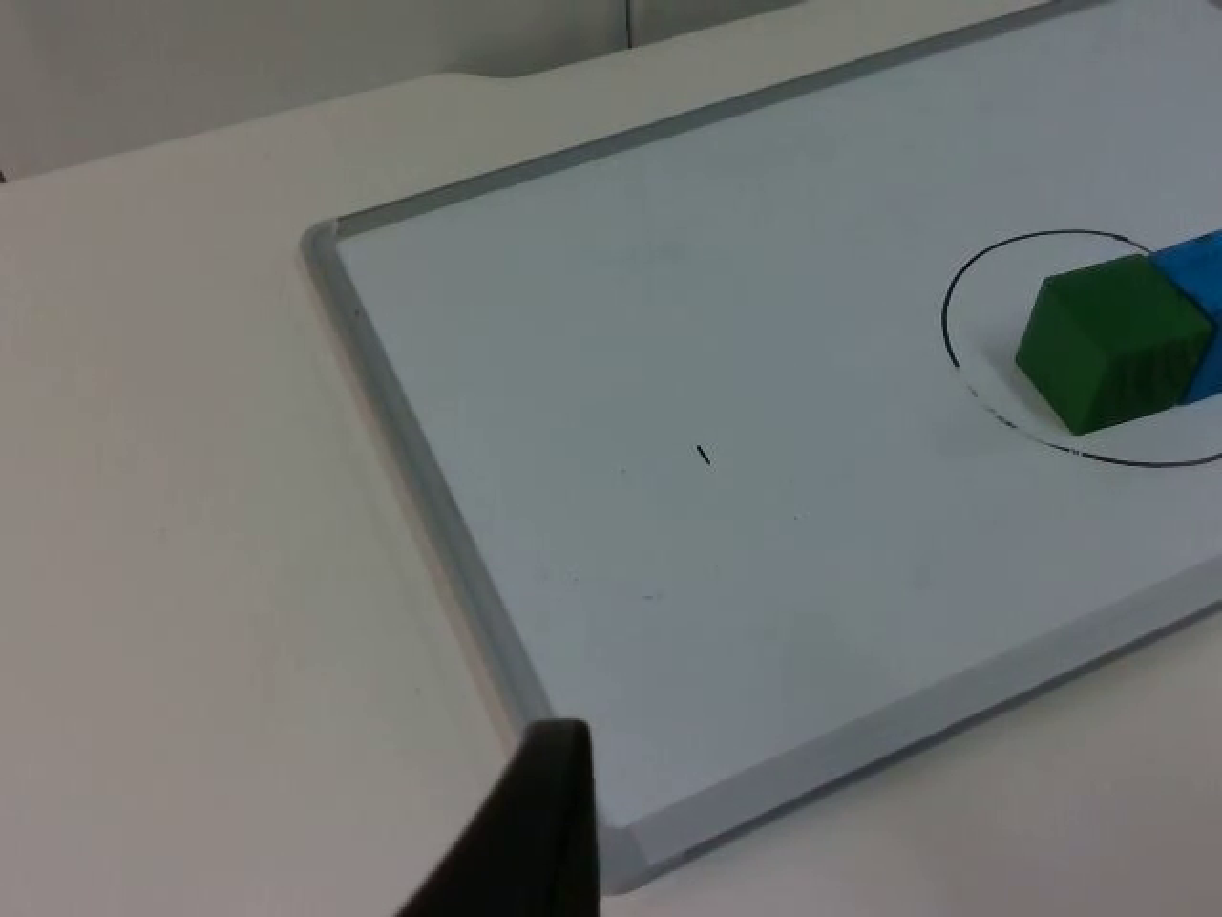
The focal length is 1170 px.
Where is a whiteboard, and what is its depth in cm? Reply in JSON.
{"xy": [745, 533], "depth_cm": 48.1}
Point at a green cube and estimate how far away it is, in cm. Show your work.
Pixel: (1114, 344)
Endpoints: (1091, 267), (1135, 418)
Size in pixels = √((1135 - 1091)² + (418 - 267)²) = 157 px
True size ≈ 6.7 cm
Distance = focal length · true size / size in pixels = 1170 · 6.7 / 157 = 49.9 cm
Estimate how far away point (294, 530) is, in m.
0.495
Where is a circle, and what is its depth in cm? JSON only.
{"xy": [982, 342], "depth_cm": 54.6}
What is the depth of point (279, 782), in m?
0.419
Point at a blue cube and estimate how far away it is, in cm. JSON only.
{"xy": [1190, 266], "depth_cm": 49.7}
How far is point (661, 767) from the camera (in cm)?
41.6
